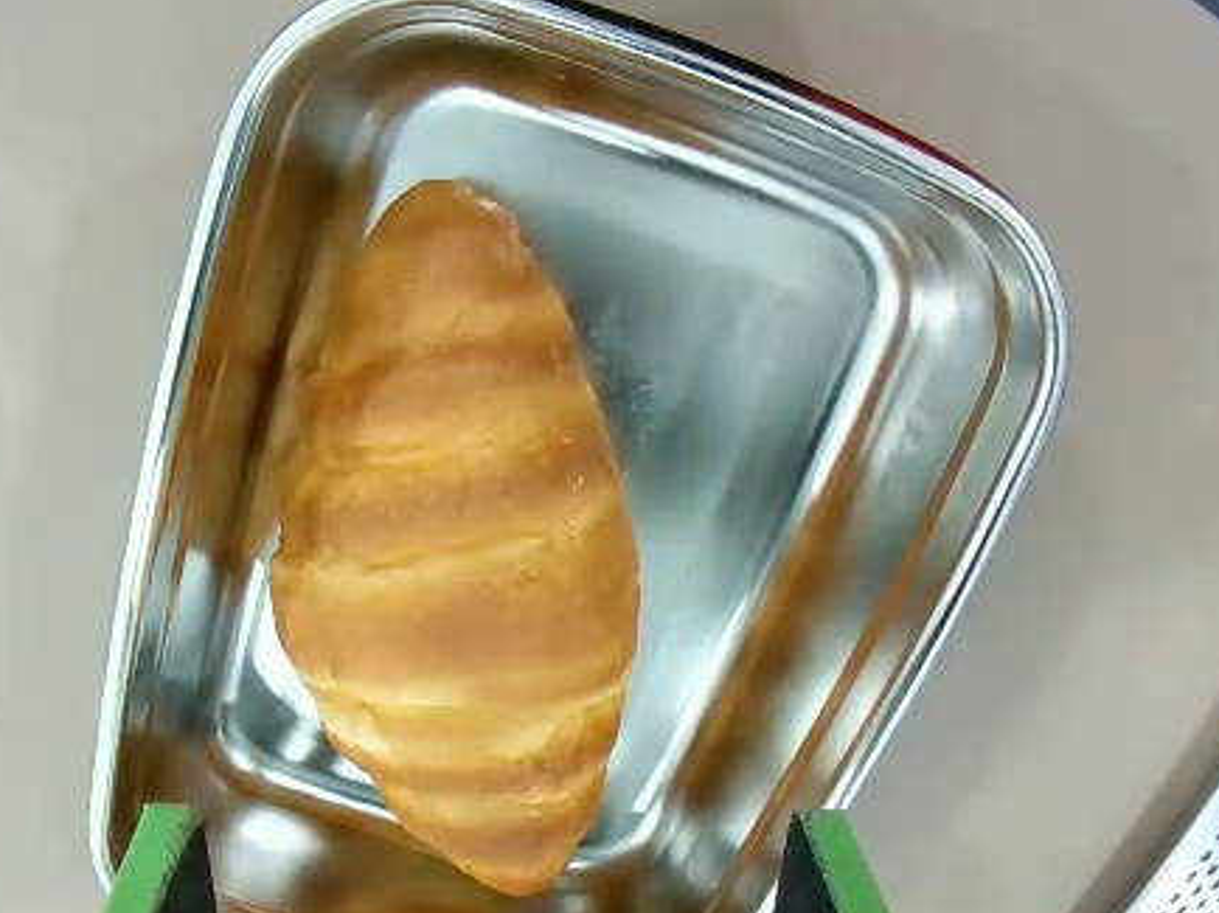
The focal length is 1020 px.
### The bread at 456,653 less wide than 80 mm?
Yes.

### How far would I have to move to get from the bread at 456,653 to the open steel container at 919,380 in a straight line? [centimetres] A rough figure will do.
That's roughly 10 cm.

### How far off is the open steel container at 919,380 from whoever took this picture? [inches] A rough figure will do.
The open steel container at 919,380 sits about 7 in away.

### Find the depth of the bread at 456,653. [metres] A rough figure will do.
Depth: 0.17 m.

